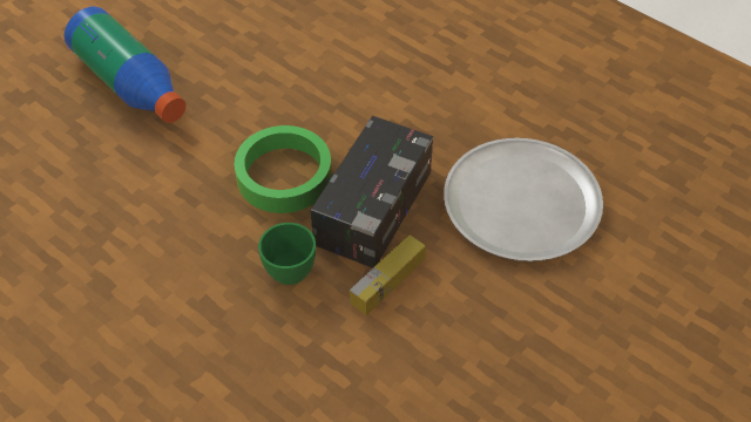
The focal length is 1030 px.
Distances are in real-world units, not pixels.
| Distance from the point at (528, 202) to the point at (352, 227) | 0.19 meters |
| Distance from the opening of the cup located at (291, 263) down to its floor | 0.04 meters |
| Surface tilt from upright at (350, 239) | 0° |
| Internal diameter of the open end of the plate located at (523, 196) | 0.15 meters |
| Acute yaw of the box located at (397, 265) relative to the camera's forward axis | 41° |
